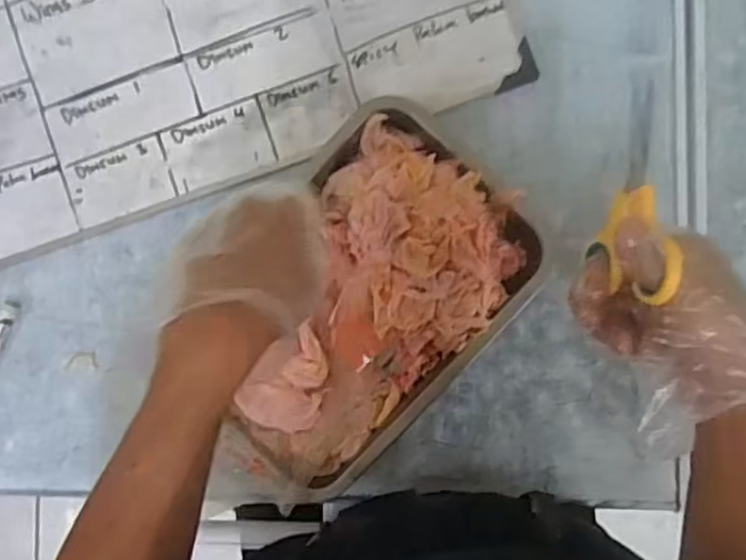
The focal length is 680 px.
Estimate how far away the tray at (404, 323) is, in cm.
56.2
